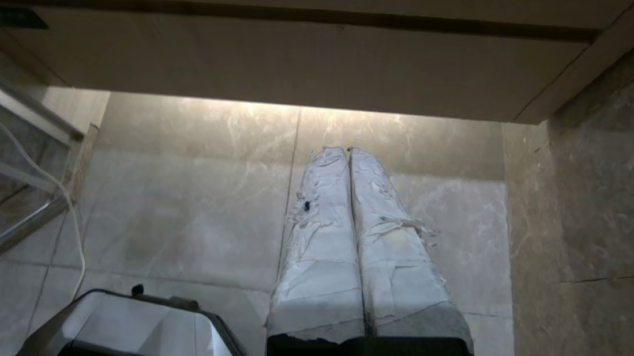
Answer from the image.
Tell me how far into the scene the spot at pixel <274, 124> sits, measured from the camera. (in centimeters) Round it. 103 cm, roughly.
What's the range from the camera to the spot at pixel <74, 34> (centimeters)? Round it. Its depth is about 65 cm.
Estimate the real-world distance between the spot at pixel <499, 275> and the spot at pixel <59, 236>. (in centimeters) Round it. About 111 cm apart.
